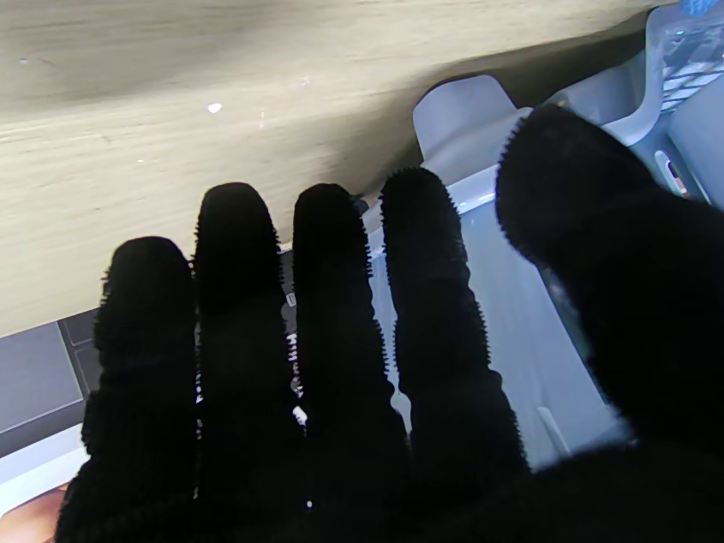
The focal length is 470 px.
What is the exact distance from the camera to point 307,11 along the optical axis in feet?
0.48

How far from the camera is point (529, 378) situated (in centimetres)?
21.2

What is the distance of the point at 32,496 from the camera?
0.47 metres

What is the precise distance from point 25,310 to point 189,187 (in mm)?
216

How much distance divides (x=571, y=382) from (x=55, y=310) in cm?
39.4

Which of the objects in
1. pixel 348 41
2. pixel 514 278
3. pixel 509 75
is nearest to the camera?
pixel 348 41

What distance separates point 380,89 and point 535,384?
15.1 centimetres

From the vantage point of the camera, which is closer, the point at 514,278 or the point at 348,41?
the point at 348,41

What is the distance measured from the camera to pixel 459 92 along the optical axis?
243 millimetres

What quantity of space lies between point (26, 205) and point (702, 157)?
1.071ft

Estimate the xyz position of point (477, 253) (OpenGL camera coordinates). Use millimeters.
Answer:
(55, 9, -230)

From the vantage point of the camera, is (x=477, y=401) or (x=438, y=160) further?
(x=438, y=160)

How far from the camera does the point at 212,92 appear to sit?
0.17m

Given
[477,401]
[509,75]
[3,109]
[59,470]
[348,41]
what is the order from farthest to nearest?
1. [59,470]
2. [509,75]
3. [348,41]
4. [3,109]
5. [477,401]

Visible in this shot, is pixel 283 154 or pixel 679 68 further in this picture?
pixel 679 68

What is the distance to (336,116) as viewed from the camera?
23.2 centimetres

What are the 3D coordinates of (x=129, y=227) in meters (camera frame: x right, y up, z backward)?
(-0.135, 0.026, -0.263)

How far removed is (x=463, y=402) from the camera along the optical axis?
9.2 cm

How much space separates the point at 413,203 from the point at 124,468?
7.7 cm

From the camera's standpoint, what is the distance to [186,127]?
183 millimetres

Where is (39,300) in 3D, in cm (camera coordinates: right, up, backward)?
(-24.3, -2.2, -33.5)

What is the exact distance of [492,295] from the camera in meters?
0.22

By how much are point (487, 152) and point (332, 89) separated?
8.0 centimetres
